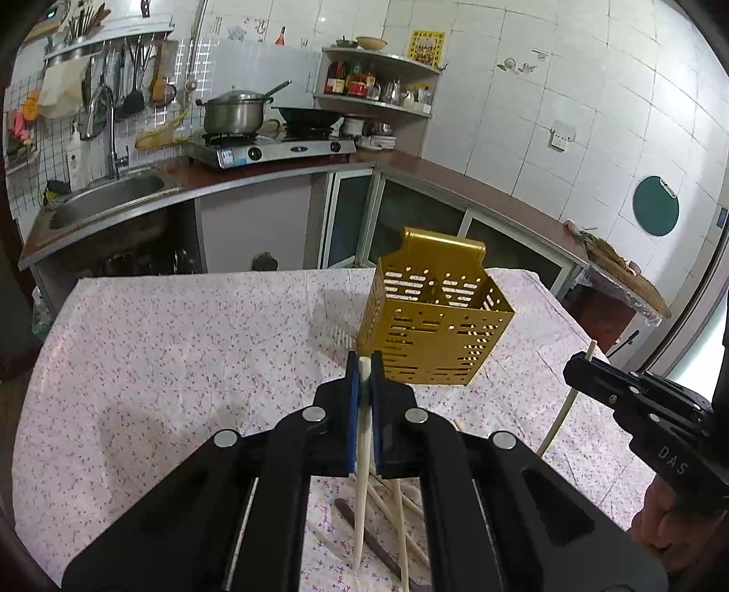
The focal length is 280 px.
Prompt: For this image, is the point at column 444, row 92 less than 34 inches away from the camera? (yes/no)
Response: no

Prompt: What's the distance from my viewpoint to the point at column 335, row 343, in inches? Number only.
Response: 14.5

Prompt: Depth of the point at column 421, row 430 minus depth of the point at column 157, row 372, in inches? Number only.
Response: -7.4

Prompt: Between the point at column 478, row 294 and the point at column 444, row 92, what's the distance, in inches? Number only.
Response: 67.4

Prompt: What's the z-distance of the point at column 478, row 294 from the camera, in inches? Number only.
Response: 13.7

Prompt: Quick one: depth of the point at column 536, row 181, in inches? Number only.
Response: 52.3

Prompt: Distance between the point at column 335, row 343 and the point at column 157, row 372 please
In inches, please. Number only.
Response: 9.2

